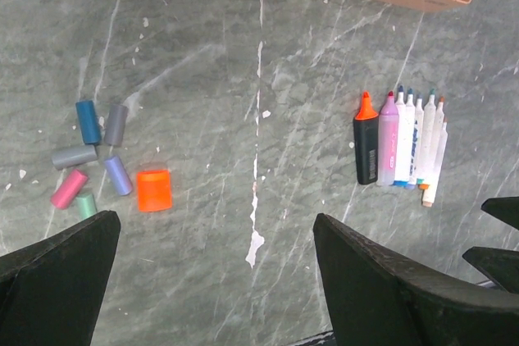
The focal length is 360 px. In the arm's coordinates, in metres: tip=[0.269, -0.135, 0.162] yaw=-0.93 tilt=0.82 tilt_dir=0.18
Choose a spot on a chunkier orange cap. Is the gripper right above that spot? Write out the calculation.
Chunkier orange cap: at (155, 189)
Going straight down, the gripper lands at: (143, 170)
Offset right in the picture ≈ 0.008 m
Offset up in the picture ≈ -0.016 m
Picture right, in the arm's axes = (cos(yaw), sin(yaw)) = (cos(-0.93), sin(-0.93)) = (0.598, -0.802)
Picture up, in the arm's axes = (-sin(yaw), cos(yaw)) = (0.802, 0.598)
Move = offset right × picture right + offset up × picture up = 0.008 × (0.598, -0.802) + (-0.016) × (0.802, 0.598) = (-0.008, -0.016) m
New position = tip + move = (0.269, -0.135) + (-0.008, -0.016) = (0.261, -0.151) m
Length of the move = √((-0.008)² + (-0.016)²) = 0.018 m
Lined up (within 0.02 m)? 0.018 < 0.02, so yes
